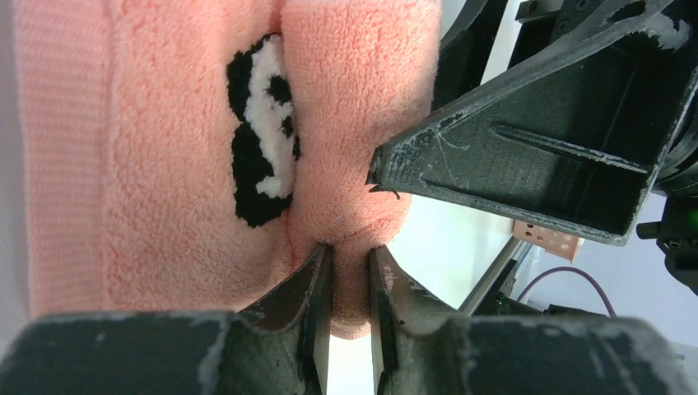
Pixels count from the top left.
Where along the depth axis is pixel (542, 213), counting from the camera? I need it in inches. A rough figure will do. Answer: 4 in
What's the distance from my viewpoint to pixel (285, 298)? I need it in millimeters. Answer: 82 mm
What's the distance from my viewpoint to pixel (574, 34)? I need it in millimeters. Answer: 100 mm
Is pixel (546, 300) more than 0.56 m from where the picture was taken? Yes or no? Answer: yes
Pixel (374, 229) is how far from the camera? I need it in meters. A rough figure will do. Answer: 0.13 m
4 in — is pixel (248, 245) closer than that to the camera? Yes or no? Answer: no
